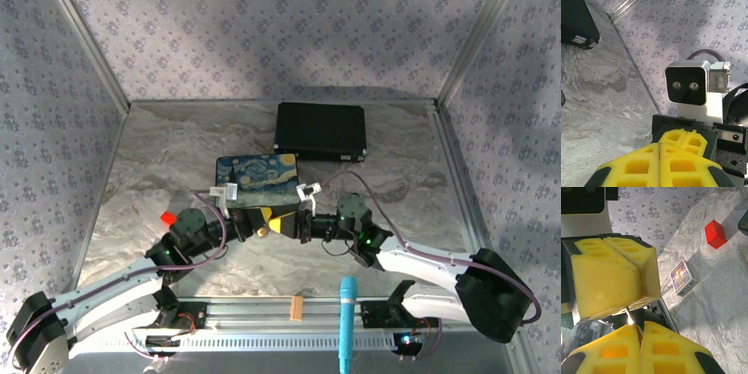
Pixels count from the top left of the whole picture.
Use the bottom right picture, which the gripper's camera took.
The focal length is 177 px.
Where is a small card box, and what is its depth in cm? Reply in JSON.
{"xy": [684, 276], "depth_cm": 43.0}
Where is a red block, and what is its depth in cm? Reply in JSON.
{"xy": [714, 233], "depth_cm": 38.1}
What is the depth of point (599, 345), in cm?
6.9
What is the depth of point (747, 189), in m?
0.398
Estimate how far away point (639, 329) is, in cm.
8.2
